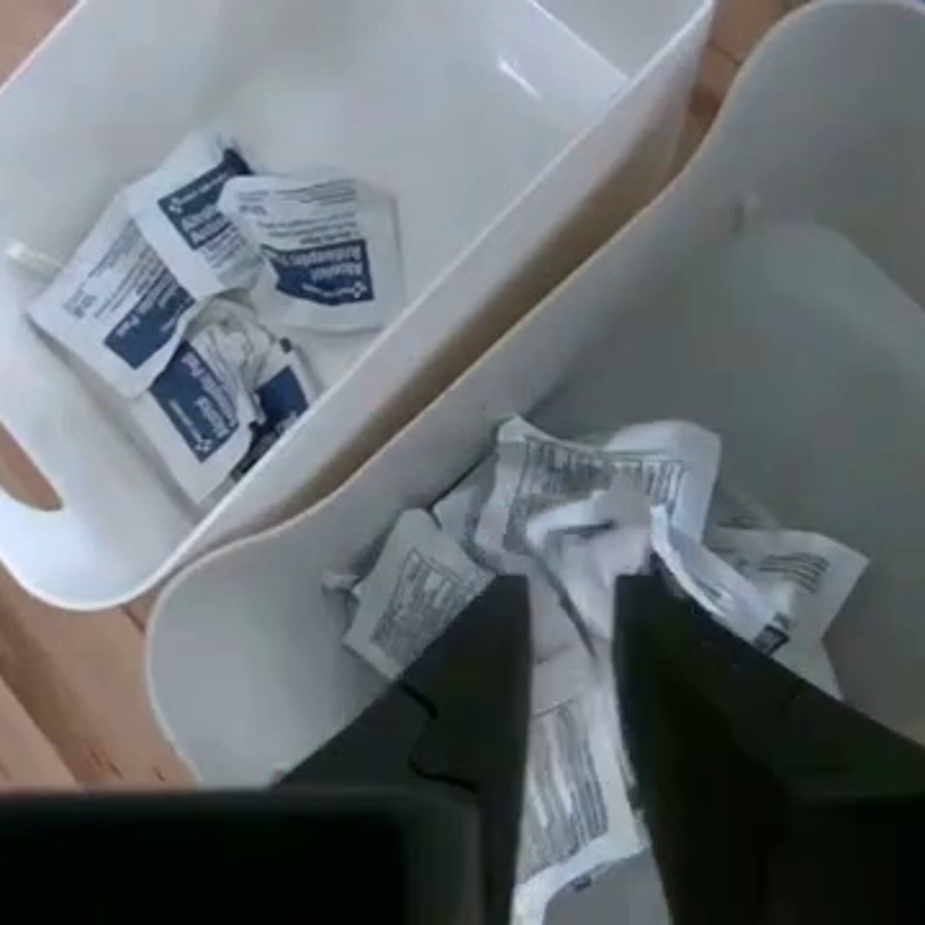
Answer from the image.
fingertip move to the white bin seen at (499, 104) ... 1 cm left, 7 cm up and 17 cm forward
